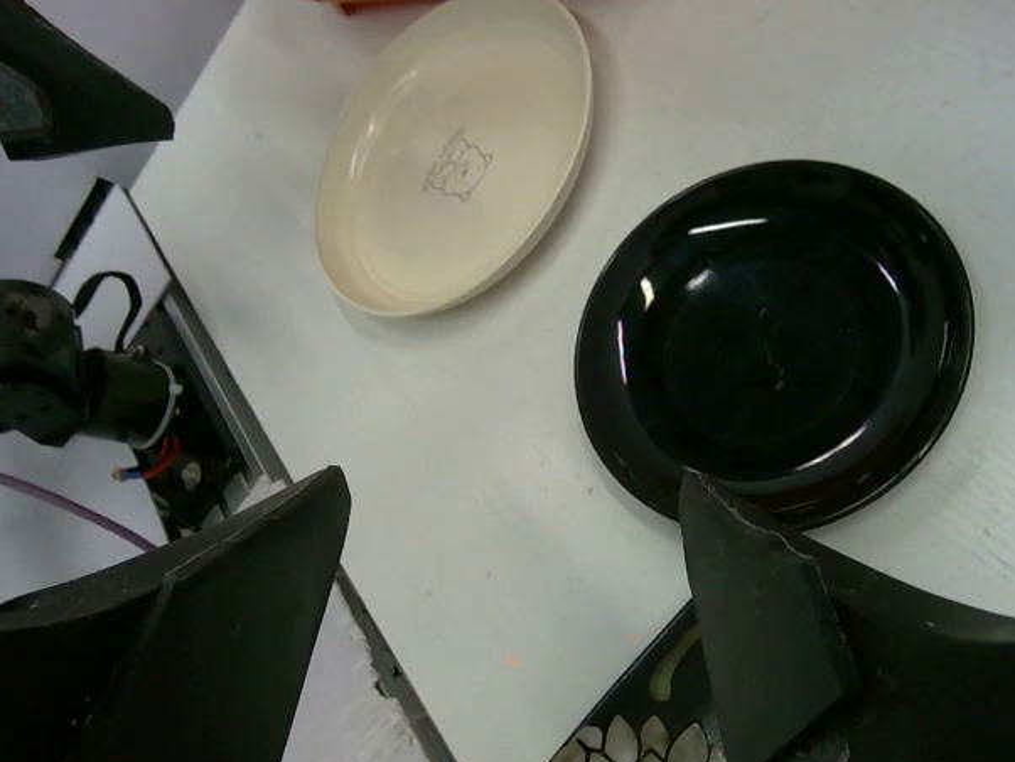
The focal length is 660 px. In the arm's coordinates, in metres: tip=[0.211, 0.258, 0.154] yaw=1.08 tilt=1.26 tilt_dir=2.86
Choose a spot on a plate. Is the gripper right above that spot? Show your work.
Plate: pixel (778, 336)
Where the gripper would land: (708, 549)
Gap right in the image ≈ 0.038 m
Gap up in the image ≈ 0.080 m
Image right, in the arm's axes = (cos(yaw), sin(yaw)) = (cos(1.08), sin(1.08)) = (0.471, 0.882)
Image up, in the arm's axes = (-sin(yaw), cos(yaw)) = (-0.882, 0.471)
Move = gap right * image right + gap up * image up = 0.038 * (0.471, 0.882) + 0.080 * (-0.882, 0.471) = (-0.053, 0.071) m
Target = tip + move = (0.211, 0.258) + (-0.053, 0.071) = (0.158, 0.329) m
Length of the move = sqrt((-0.053)^2 + 0.071^2) = 0.089 m
Lined up (within 0.02 m)? 0.089 >= 0.02, so no
